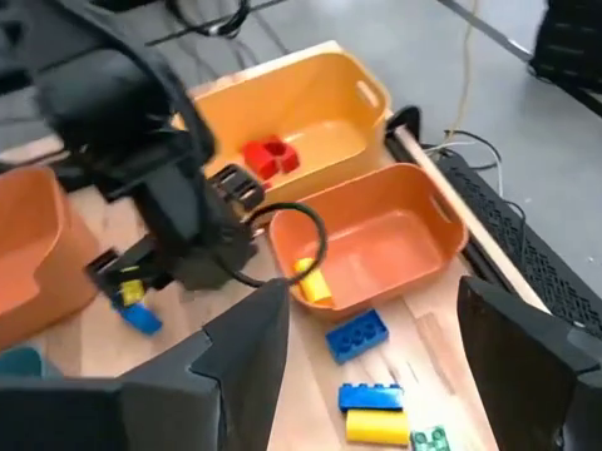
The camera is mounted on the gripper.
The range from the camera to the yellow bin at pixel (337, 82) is 62.6 cm.
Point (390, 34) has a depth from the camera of 236.7 cm.
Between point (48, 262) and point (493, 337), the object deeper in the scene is point (48, 262).
